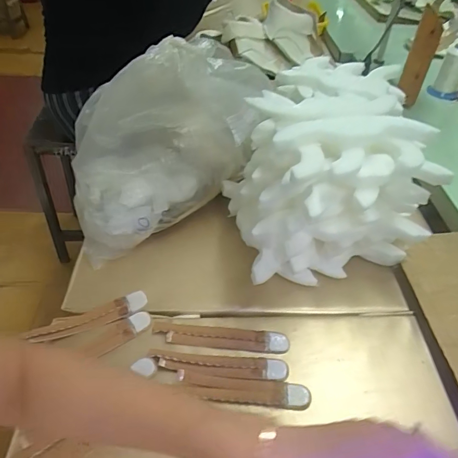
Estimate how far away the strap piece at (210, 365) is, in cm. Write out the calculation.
Edges: (154, 360), (288, 370)
True size: about 14.8 cm
Apparent size = sqrt((288 - 154)^2 + (370 - 360)^2) = 134 px
Focal length: about 420 px
Depth = focal length * true size / apparent size = 420 * 14.8 / 134 = 46.4 cm
